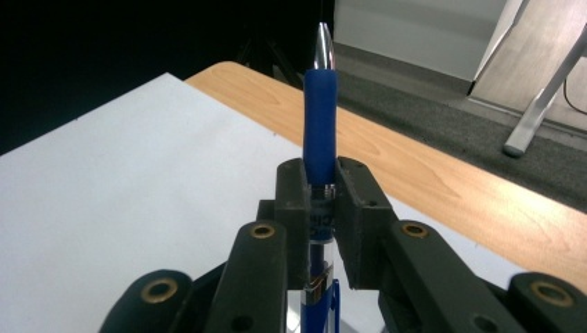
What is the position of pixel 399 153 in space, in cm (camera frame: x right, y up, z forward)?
(11.1, 1.3, 31.4)

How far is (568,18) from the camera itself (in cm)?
200.4

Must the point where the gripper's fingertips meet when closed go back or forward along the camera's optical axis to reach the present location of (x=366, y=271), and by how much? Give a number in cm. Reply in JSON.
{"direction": "back", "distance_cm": 4.1}

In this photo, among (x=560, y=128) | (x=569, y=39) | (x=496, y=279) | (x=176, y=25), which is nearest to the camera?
(x=496, y=279)

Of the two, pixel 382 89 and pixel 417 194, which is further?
pixel 382 89

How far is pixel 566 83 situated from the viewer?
1462mm

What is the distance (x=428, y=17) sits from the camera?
4.504 ft

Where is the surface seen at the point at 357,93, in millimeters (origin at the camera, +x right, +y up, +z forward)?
(321, 358, 1491)

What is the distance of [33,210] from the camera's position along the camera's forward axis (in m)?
0.257

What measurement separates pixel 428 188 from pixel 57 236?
321mm

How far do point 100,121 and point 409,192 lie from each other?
341mm

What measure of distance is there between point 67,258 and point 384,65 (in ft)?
5.486

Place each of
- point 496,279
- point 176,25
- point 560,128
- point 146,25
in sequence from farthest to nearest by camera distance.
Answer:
point 560,128 > point 176,25 > point 146,25 > point 496,279

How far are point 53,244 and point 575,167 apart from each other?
1524mm

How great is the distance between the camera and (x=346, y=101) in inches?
57.02

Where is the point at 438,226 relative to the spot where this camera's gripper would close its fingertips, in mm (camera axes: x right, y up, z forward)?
(103, -40, 119)

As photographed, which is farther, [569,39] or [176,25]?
[569,39]

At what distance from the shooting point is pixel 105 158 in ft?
0.975

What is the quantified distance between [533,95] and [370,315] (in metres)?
1.717

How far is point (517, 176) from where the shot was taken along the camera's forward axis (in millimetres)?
1097

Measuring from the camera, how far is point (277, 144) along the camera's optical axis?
11.85 inches

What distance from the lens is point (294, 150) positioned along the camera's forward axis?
0.295m

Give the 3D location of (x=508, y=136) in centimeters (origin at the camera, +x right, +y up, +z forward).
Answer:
(89.7, 12.2, 124.1)

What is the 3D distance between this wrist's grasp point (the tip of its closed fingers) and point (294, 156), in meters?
0.179

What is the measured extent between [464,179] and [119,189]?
0.321 meters

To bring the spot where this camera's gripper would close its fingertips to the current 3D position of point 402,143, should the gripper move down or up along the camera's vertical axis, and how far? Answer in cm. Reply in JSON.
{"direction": "up", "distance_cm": 3.1}
